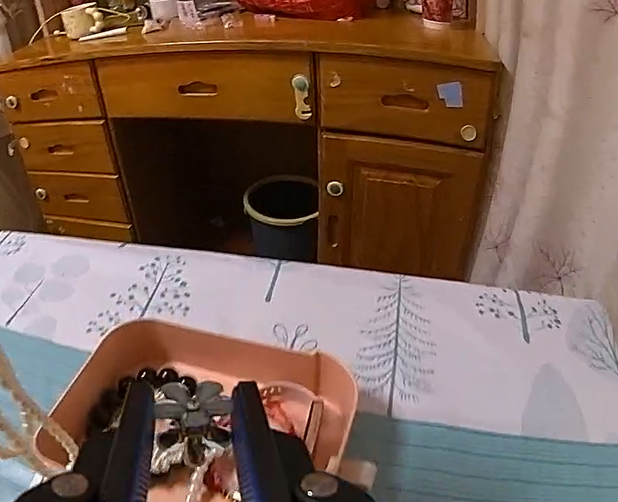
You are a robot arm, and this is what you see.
The scene depth at the grey flower brooch at pixel (198, 405) is 5 in.
How much farther the wooden desk at pixel (244, 106) is than the spot at (515, 60) from the camera: 8 in.
Of the two, the pink tray at pixel (332, 382) and the spot at (127, 480), the farther is the pink tray at pixel (332, 382).
